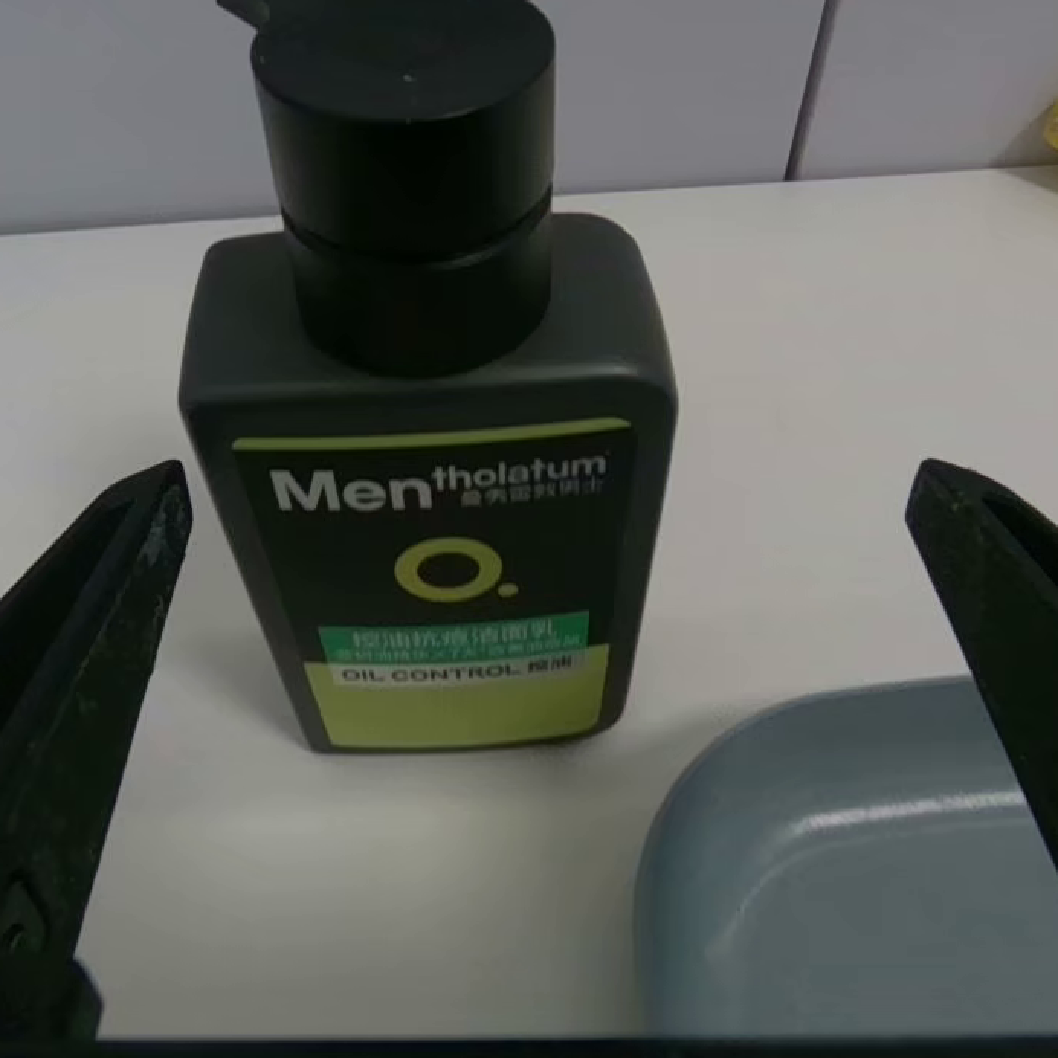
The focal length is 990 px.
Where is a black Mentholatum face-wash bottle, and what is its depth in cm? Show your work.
Location: (429, 391)
Edges: (186, 345), (672, 381)
Size in the image = sqrt((672 - 186)^2 + (381 - 345)^2) = 487 px
True size ≈ 6.1 cm
Depth = focal length * true size / size in the image = 990 * 6.1 / 487 = 12.4 cm
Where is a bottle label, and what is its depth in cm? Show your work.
Location: (443, 533)
Edges: (280, 596), (617, 578)
Size in the image = sqrt((617 - 280)^2 + (596 - 578)^2) = 337 px
True size ≈ 5.1 cm
Depth = focal length * true size / size in the image = 990 * 5.1 / 337 = 15.0 cm
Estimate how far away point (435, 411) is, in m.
0.12
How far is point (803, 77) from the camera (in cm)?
29.4
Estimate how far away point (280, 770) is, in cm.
19.6
